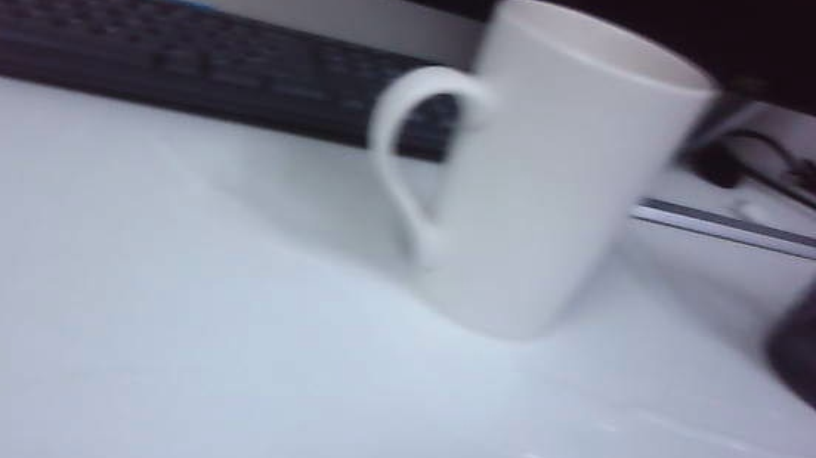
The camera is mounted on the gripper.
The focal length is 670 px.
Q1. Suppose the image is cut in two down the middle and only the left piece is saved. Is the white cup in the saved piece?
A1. no

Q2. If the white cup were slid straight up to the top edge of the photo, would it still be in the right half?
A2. yes

